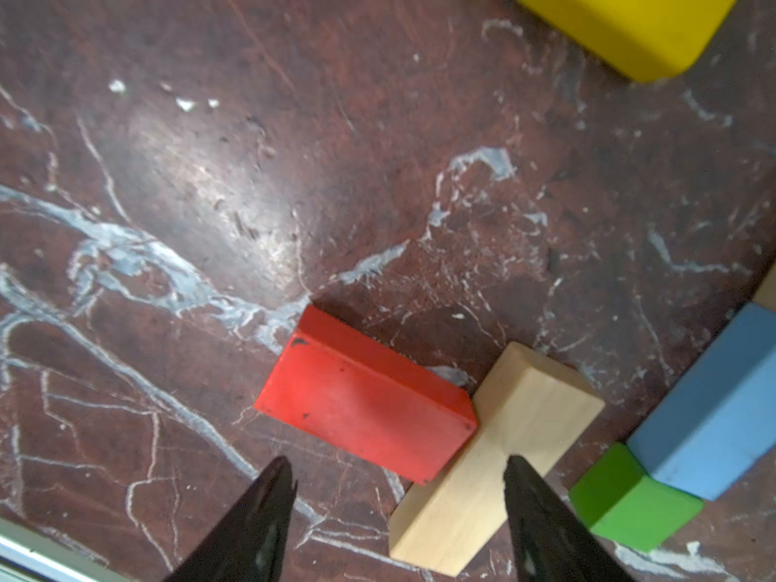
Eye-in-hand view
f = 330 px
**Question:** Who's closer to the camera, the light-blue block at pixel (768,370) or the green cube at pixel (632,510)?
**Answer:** The light-blue block.

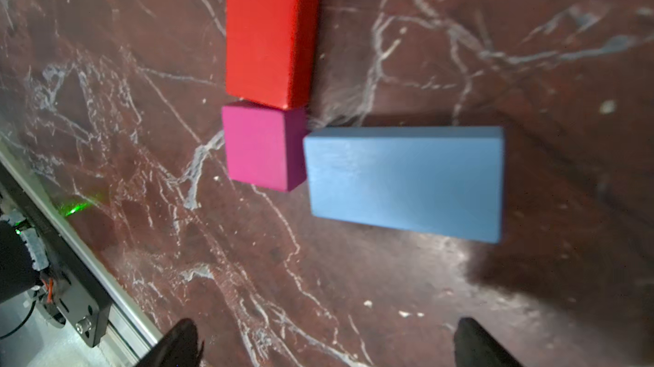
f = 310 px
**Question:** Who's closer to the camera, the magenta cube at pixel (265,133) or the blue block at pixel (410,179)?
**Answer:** The blue block.

